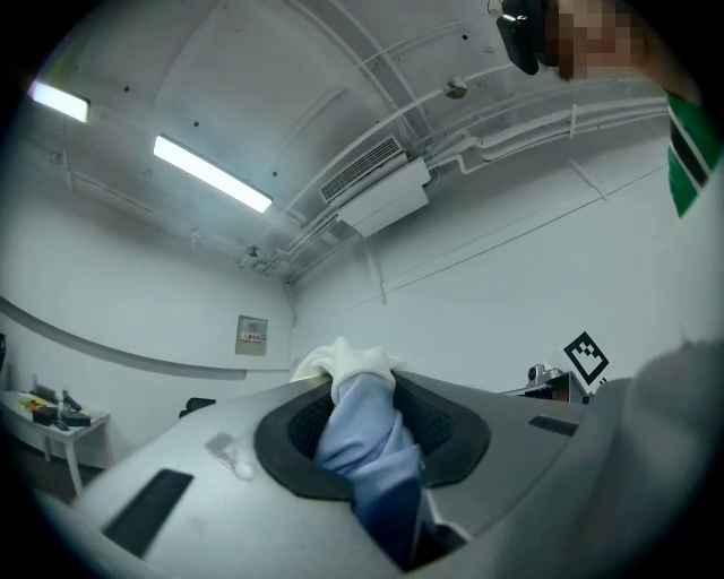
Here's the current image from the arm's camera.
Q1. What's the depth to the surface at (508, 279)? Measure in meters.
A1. ~1.205 m.

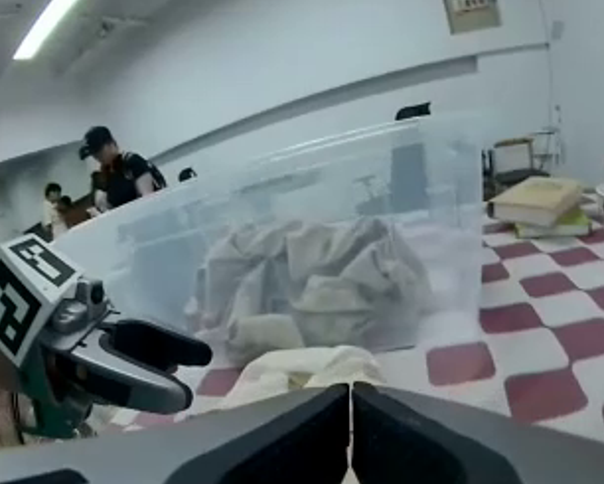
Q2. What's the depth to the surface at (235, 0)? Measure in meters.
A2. ~2.626 m.

